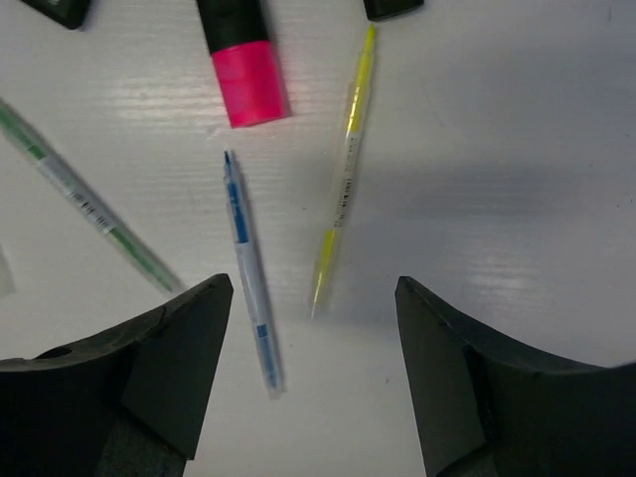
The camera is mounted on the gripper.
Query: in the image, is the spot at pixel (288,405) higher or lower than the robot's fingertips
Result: In the image, the spot at pixel (288,405) appears lower than the robot's fingertips.
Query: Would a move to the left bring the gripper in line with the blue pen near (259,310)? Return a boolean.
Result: True
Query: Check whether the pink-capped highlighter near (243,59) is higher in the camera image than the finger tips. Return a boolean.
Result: True.
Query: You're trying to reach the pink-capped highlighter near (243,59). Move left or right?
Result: In the photo, the pink-capped highlighter near (243,59) is found to the left of the gripper.
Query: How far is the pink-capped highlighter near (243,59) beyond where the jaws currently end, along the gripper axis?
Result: Moving straight along its axis, the tool tip reaches the level of the pink-capped highlighter near (243,59) after 8.1 centimetres.
